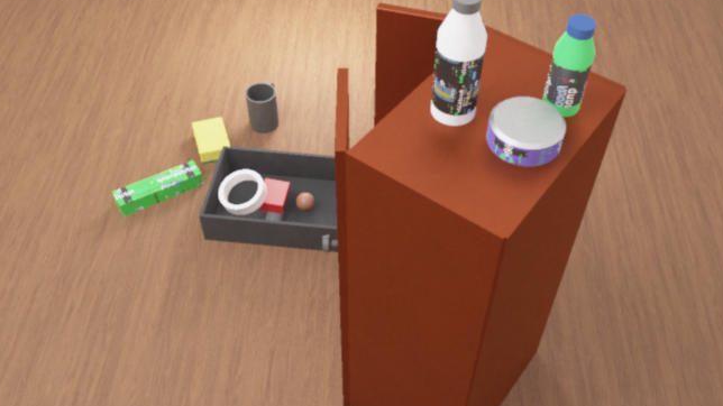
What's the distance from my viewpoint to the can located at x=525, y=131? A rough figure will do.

~0.8 meters

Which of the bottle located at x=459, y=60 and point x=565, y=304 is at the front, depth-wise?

the bottle located at x=459, y=60

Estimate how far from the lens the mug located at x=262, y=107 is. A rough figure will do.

~1.7 meters

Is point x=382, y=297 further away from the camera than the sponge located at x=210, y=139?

no

